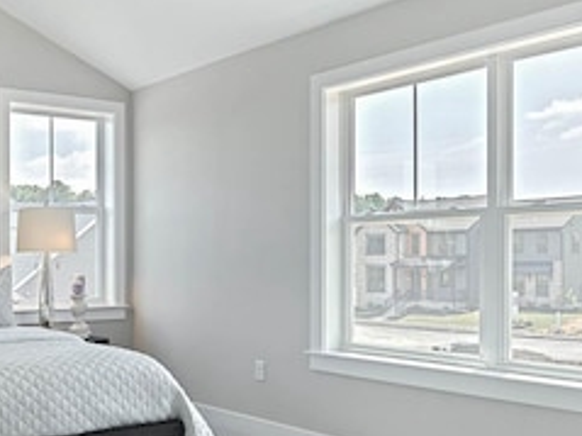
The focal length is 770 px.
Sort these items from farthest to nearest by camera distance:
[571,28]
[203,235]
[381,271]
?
[203,235], [381,271], [571,28]

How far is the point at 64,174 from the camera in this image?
5491mm

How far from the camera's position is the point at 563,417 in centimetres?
356

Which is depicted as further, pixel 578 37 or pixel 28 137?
pixel 28 137

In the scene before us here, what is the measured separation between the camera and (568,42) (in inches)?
148

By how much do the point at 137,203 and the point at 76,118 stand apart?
77cm

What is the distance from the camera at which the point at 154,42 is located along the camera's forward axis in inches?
202

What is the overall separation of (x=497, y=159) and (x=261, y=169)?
1.45m

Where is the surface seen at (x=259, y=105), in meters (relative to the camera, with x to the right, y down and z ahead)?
(-0.22, -0.68, 4.92)

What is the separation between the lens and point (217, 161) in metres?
5.15

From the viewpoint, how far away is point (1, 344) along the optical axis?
11.1 feet

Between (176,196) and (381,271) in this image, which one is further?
(176,196)

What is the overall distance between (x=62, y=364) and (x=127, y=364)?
1.04 feet

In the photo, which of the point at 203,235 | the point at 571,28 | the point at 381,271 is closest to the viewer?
the point at 571,28

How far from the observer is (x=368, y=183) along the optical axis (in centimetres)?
454

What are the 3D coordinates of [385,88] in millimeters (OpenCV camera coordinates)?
(462, -677, 4489)

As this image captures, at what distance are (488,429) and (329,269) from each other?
1.22 m

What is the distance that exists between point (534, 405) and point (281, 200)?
180 centimetres

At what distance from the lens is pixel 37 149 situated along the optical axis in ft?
17.6

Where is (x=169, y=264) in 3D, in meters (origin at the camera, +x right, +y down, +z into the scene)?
(-0.87, 0.32, 5.46)

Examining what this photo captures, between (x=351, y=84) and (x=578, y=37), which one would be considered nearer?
(x=578, y=37)

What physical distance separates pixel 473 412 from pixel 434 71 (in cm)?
168

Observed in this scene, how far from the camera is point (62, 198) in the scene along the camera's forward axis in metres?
5.46
